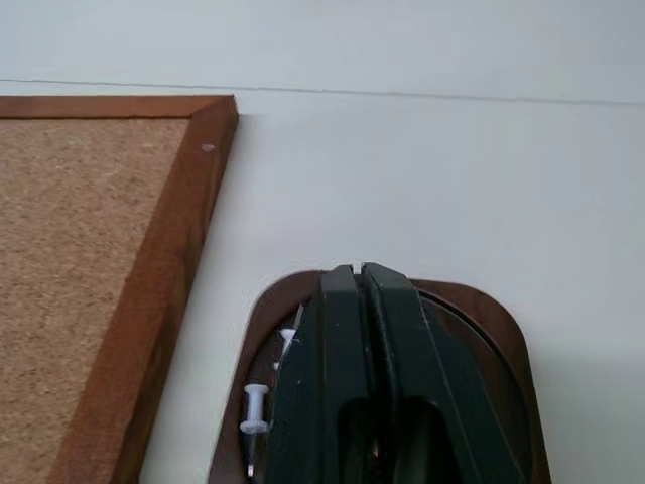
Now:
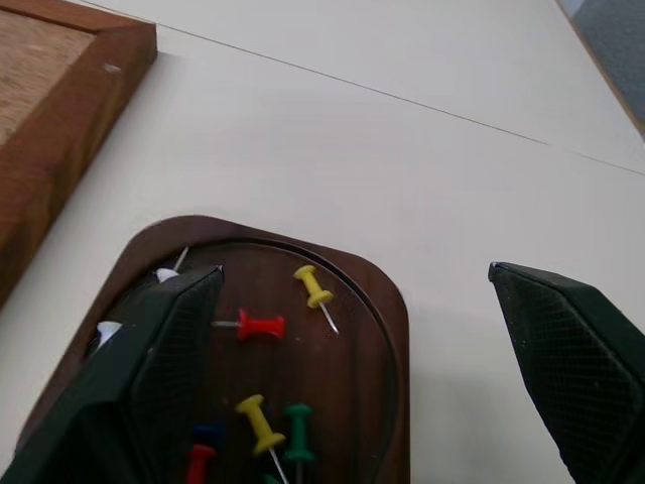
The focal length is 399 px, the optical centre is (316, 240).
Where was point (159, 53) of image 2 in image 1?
[241, 116]
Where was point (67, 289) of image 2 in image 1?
[211, 355]
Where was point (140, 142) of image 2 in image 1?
[242, 207]
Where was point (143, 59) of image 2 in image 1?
[230, 128]
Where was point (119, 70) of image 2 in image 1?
[214, 147]
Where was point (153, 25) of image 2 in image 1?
[231, 95]
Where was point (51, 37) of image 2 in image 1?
[157, 131]
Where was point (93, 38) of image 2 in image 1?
[188, 123]
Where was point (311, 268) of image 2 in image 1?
hidden
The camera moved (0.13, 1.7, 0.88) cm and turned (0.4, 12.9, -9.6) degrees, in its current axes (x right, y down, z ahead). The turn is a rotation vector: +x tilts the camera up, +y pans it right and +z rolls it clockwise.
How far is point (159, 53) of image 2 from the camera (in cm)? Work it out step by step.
Same point in image 1: (241, 116)
Lens distortion: small
With the camera's turn undone = (241, 116) rotated by (-0.4, -12.9, 9.6) degrees = (167, 92)
Disparity in y = 92 - 53 = 39 px
Pixels from centre = 92 - 240 = -148 px
Depth = (focal length * move down - pixels from centre * move ahead) / disparity = (399 * 1.7 - (-148) * 0.88) / 39 = (678.3 - (-130.24)) / 39 = 808.54 / 39 = 20.7 cm
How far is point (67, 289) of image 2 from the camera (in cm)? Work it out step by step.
Same point in image 1: (211, 355)
Lens distortion: small
With the camera's turn undone = (211, 355) rotated by (-0.4, -12.9, 9.6) degrees = (86, 340)
Disparity in y = 340 - 289 = 51 px
Pixels from centre = 340 - 240 = 100 px
Depth = (focal length * move down - pixels from centre * move ahead) / disparity = (399 * 1.7 - 100 * 0.88) / 51 = (678.3 - 88) / 51 = 590.3 / 51 = 11.6 cm
